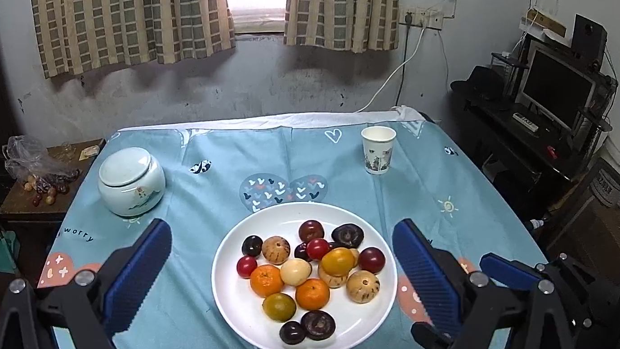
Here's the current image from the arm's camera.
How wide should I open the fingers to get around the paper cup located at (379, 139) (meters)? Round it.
I'd say 0.06 m.
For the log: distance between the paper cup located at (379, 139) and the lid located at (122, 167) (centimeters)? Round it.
Roughly 49 cm in a straight line.
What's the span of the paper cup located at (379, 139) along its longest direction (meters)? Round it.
0.10 m end to end.
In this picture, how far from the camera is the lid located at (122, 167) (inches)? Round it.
Maybe 17 in.
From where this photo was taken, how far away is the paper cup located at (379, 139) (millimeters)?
I'd estimate 514 mm.
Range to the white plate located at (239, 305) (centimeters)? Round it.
Around 32 cm.
